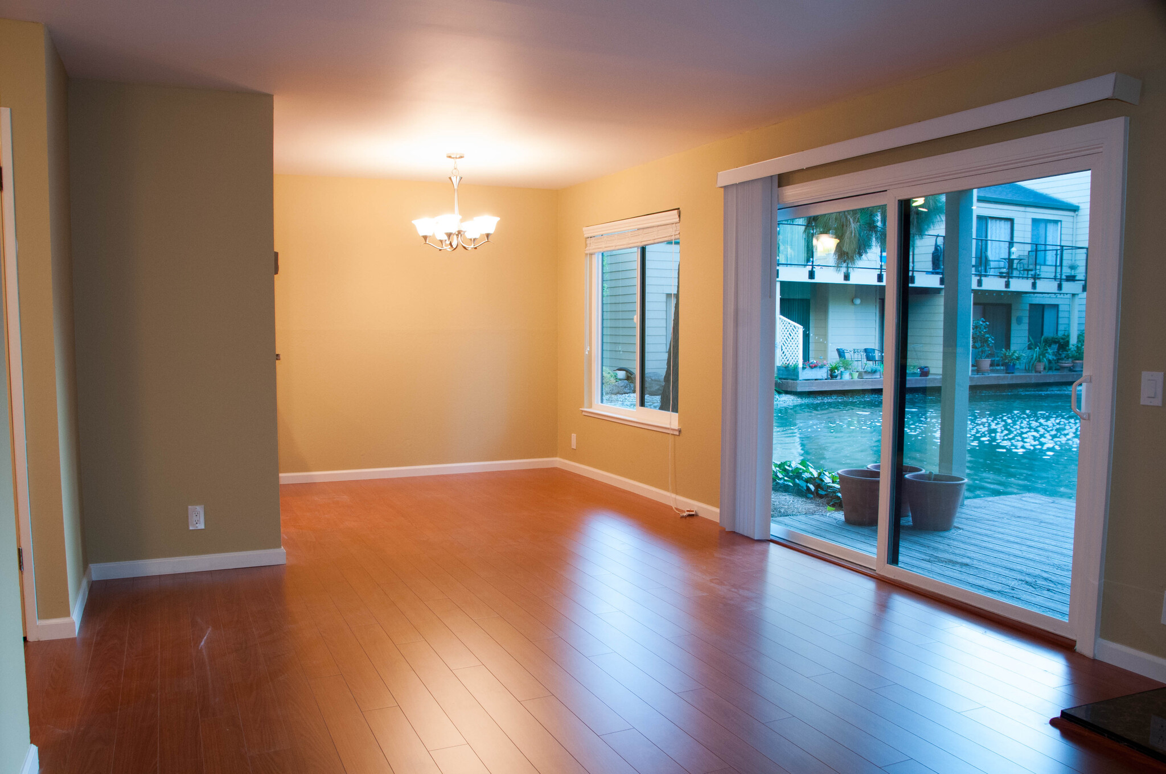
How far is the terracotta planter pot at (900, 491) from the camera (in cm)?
408.2
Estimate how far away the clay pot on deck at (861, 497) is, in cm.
442.2
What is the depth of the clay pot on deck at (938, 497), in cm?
394.7
